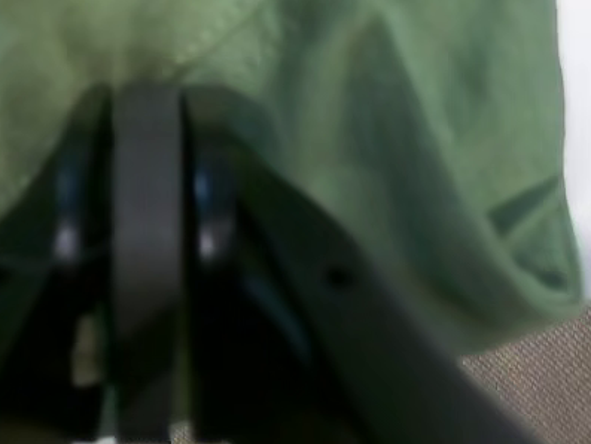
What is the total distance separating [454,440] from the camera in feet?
0.22

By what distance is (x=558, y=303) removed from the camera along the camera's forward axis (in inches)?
4.76

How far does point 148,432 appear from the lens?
0.10 meters

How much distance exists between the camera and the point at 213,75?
0.357 feet

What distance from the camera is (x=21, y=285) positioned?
7.9 centimetres

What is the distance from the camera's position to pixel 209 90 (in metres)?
0.11

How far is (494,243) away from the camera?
0.384 feet

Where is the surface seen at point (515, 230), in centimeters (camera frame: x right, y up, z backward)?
(2.9, -0.1, -11.8)

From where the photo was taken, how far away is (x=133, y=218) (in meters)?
0.09

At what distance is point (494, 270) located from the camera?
0.387 feet
